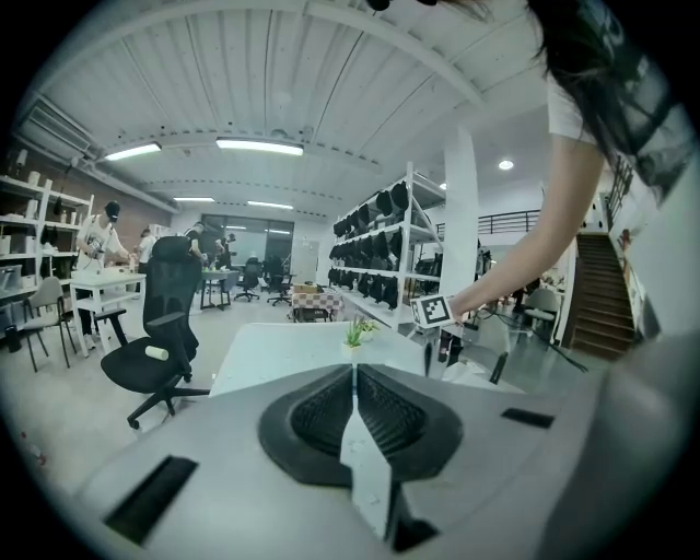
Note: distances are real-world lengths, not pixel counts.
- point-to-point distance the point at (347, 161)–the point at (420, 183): 1.67 m
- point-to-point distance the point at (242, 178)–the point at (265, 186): 0.61 m
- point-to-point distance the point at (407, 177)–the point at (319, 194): 3.39 m
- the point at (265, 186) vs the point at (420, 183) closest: the point at (420, 183)
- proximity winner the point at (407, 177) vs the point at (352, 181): the point at (407, 177)
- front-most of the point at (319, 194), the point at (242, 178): the point at (242, 178)
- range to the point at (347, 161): 2.38 m
